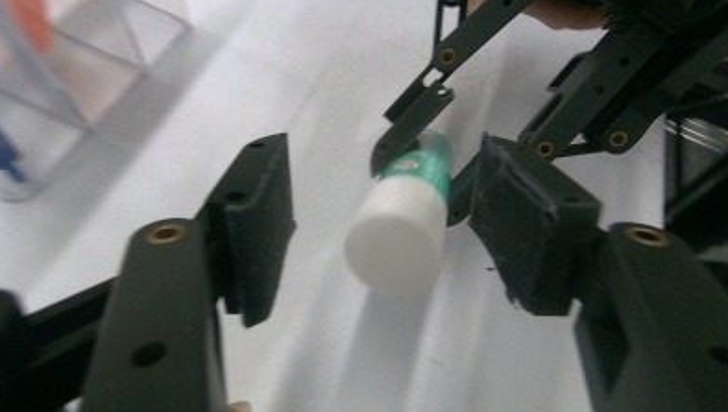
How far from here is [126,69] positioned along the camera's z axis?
0.198 meters

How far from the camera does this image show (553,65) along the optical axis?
0.258m

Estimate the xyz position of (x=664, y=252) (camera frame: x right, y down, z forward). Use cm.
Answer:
(5.4, 0.8, 7.3)

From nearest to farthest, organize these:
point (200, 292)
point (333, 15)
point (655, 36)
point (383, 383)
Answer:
point (200, 292) → point (655, 36) → point (383, 383) → point (333, 15)

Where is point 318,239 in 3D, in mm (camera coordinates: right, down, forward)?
(-20, 15, 177)

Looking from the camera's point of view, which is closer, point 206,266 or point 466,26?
point 206,266

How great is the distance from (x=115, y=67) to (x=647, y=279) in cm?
23.0

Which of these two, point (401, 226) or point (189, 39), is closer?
point (401, 226)

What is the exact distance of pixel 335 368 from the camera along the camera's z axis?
0.155m

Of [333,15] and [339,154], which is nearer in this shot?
[339,154]

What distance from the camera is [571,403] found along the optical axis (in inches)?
6.51

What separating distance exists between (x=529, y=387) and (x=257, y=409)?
0.109m

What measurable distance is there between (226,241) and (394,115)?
3.60 inches

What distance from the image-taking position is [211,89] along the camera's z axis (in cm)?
20.2

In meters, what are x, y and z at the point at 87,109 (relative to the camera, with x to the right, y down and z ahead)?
(-0.129, -0.045, 0.184)

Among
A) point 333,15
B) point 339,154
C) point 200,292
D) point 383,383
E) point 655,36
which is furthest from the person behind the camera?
point 333,15

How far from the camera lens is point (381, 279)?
12.1cm

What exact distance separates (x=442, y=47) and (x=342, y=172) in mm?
80

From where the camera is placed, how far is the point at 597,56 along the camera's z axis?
12.9 centimetres

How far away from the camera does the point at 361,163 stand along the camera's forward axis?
19.8 centimetres

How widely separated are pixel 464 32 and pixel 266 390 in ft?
0.475

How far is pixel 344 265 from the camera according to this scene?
0.572 ft

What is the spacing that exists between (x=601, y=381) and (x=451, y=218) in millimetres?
83
